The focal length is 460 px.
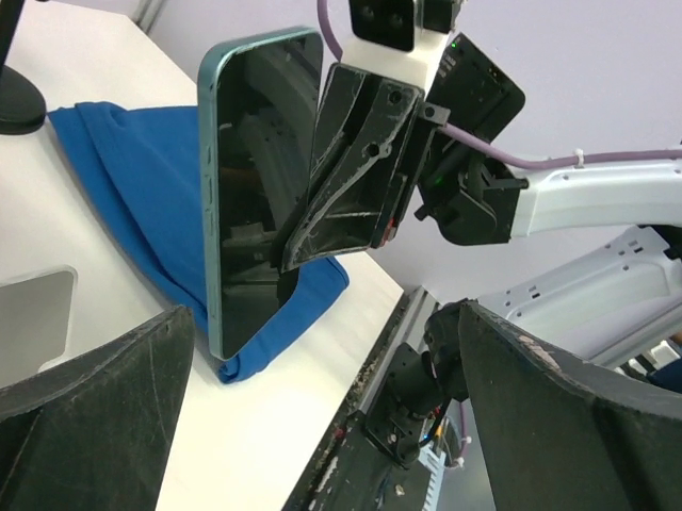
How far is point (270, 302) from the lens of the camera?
0.24m

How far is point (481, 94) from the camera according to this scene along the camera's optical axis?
327 mm

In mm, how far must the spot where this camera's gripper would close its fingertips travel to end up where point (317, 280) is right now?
463

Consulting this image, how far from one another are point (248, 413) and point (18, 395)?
0.36 metres

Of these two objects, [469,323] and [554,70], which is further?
[554,70]

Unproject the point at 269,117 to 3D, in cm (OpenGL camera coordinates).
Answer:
(-2.8, 5.3, -17.5)

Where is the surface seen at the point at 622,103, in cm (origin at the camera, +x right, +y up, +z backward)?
(39.5, 21.3, -65.0)

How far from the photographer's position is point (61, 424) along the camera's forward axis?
73 mm

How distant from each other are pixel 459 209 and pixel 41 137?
435 millimetres

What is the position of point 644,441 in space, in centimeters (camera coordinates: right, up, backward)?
(4.0, -2.5, -6.1)

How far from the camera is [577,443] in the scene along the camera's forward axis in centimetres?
7.7

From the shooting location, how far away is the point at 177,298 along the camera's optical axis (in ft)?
1.36

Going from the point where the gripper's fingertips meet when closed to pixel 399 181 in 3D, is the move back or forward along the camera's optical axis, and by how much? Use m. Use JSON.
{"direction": "forward", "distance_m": 0.130}

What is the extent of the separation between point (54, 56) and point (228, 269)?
0.58 metres

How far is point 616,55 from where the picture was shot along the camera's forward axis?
2.080 ft

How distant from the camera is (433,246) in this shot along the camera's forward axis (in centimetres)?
82.9

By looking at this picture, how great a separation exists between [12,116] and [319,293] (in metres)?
0.39

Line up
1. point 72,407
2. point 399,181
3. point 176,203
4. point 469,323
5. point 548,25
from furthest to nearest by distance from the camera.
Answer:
point 548,25
point 176,203
point 399,181
point 469,323
point 72,407

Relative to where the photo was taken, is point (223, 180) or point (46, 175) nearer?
point (223, 180)

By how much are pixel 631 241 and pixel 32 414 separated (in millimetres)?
512

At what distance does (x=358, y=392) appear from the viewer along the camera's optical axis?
0.55 meters

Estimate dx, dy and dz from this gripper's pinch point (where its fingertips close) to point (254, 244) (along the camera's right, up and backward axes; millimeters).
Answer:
(-33, 24, -54)

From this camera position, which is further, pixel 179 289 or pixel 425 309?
pixel 425 309

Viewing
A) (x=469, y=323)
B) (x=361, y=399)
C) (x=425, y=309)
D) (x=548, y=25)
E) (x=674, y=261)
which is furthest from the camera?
(x=425, y=309)

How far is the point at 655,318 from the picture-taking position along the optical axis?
711 millimetres

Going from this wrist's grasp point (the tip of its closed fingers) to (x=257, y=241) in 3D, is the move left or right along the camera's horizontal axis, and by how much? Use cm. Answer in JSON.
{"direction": "left", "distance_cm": 3.2}

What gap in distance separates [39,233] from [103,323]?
10.2cm
